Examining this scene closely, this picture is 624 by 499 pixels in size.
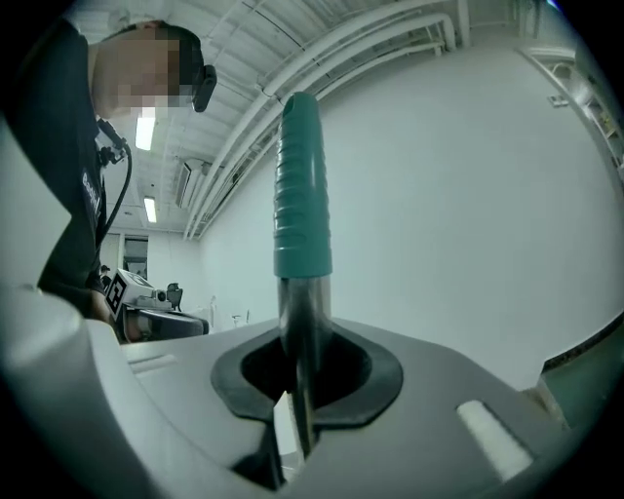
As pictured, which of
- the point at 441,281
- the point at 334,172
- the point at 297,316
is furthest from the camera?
the point at 334,172

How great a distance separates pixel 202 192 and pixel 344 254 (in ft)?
7.180

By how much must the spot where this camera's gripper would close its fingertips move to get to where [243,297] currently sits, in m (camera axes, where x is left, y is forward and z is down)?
(0.869, 1.606, 0.650)

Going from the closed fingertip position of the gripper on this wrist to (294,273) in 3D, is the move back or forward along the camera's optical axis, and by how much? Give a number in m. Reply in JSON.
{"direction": "back", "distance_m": 0.044}

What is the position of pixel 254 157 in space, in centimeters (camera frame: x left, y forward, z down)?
(66.4, 151.4, -99.2)

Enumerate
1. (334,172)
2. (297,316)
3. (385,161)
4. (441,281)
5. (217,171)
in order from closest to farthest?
(297,316) < (441,281) < (385,161) < (334,172) < (217,171)

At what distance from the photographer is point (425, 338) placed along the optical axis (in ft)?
1.838

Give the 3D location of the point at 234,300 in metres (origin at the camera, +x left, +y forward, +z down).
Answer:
(1.110, 1.887, 0.832)

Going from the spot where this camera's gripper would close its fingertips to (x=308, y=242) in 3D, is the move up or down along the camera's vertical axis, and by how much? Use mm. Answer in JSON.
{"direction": "up", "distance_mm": 53}

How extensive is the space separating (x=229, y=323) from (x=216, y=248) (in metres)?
1.716

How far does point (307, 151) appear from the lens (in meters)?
0.066

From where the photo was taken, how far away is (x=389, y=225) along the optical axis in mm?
738

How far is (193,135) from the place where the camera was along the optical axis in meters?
1.230

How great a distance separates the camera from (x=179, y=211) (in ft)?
8.443

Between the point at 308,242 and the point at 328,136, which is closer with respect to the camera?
the point at 308,242

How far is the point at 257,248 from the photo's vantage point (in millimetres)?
1528

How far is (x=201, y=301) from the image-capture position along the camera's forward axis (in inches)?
123.23

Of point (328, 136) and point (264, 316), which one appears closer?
point (328, 136)

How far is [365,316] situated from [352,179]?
0.843 metres

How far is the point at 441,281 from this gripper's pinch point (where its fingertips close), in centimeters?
77.7

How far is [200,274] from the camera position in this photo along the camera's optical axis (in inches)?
132.62

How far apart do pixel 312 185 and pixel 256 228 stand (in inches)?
63.96

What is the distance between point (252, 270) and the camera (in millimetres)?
1586

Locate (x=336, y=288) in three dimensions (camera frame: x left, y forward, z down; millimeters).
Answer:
(-160, 919, 299)

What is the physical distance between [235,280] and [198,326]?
199.6 centimetres

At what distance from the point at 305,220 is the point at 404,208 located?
810mm

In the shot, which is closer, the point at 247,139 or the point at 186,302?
the point at 247,139
